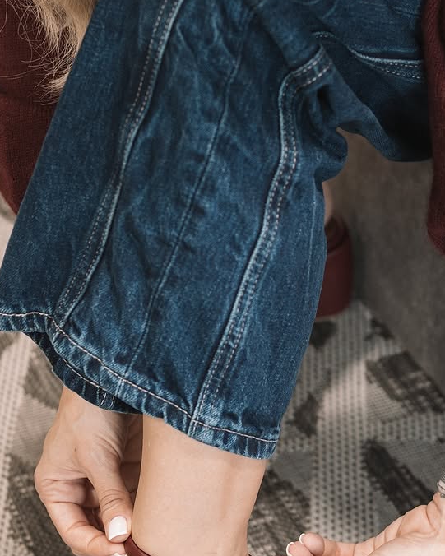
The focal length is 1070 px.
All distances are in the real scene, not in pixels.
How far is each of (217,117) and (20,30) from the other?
272 mm

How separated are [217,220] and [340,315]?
55 cm

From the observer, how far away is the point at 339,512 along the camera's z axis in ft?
3.03

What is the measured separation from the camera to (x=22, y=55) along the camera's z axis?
792 millimetres

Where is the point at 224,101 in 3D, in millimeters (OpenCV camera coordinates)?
(1, -94, 578)

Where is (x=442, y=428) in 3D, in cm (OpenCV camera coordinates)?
(20, 14, 100)

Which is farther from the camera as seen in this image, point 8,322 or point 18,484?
point 18,484

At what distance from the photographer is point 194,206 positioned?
0.58 metres

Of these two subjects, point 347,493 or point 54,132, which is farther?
point 347,493

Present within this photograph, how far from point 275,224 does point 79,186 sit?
0.41ft

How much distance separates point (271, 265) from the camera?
59 cm

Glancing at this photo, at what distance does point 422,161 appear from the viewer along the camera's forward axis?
0.91 meters

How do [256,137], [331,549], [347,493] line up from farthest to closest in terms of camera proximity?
[347,493] > [331,549] > [256,137]

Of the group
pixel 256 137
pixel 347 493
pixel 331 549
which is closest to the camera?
pixel 256 137

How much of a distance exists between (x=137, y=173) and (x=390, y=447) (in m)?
0.48

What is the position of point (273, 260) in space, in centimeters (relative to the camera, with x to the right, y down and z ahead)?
(3, -1, 59)

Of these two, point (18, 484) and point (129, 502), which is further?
point (18, 484)

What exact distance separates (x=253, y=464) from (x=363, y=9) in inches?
10.8

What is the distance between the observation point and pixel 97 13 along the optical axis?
2.05 feet

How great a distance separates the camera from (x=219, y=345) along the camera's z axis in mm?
587

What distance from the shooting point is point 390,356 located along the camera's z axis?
1067 mm

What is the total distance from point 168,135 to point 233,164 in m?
0.04

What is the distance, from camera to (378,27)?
25.5 inches
